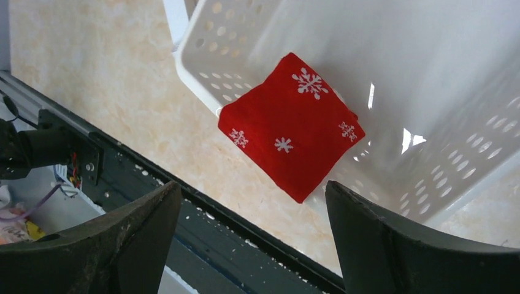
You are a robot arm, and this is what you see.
In the image, is the red snowflake-patterned sock down or up with respect to the white perforated basket at (196, 73)?
=> down
From what you can see, is the red snowflake-patterned sock too wide to fit between fingers opened to 100 millimetres? Answer yes or no.
=> no
To bring the white perforated basket at (196, 73) to the red snowflake-patterned sock, is the motion to the right or to the left in the image?
=> right
